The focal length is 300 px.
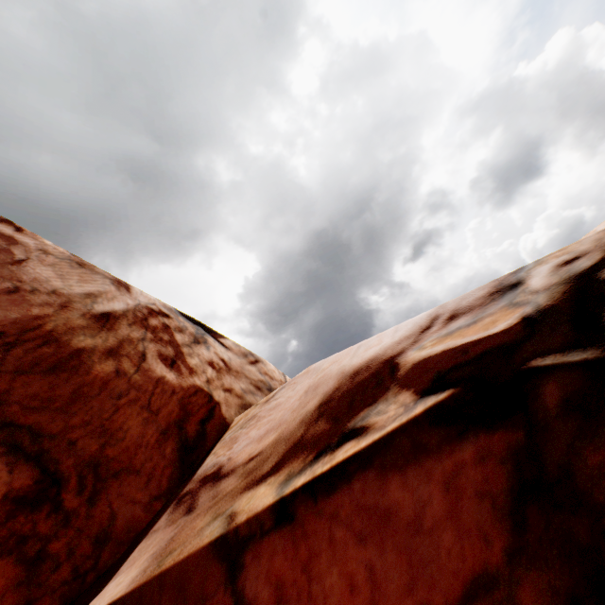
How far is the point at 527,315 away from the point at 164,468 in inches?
237

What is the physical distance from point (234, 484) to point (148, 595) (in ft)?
4.46

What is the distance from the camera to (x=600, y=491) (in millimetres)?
1850

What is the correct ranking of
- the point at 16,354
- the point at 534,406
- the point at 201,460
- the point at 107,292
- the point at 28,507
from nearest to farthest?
the point at 534,406 < the point at 28,507 < the point at 16,354 < the point at 201,460 < the point at 107,292

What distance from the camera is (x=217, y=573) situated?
2922mm

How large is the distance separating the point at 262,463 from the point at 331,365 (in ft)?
6.83

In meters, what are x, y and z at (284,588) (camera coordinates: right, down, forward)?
(-0.15, 2.40, 2.54)

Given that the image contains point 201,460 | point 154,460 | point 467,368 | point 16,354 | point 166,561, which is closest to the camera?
point 467,368

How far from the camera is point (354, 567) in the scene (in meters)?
2.34

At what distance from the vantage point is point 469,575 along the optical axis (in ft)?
6.57

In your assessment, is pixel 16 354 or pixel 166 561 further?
pixel 16 354

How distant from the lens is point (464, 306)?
396 cm

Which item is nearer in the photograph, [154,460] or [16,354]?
[16,354]

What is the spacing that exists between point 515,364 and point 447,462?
0.94 meters

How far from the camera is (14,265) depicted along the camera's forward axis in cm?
580

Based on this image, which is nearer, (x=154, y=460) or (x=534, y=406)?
(x=534, y=406)

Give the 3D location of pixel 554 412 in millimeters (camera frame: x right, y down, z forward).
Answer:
(1752, 766, 2104)

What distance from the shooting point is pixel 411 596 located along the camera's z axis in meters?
2.10

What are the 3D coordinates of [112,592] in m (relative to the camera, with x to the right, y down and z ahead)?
(-2.28, 3.48, 3.63)

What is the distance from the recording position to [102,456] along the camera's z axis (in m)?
4.97

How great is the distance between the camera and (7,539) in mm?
3938

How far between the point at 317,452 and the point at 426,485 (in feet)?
4.21

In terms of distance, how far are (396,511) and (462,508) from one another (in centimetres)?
49
